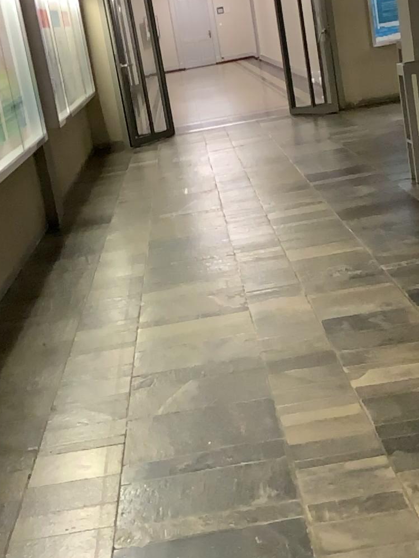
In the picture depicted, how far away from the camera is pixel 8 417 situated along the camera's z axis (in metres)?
3.70

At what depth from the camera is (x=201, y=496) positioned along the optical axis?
2.89 metres

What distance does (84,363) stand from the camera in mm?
4154

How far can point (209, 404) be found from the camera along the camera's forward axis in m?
3.53

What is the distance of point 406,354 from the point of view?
12.0 feet

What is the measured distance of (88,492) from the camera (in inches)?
119

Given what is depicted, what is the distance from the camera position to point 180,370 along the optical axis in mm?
3906

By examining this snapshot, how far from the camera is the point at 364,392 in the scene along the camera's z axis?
134 inches
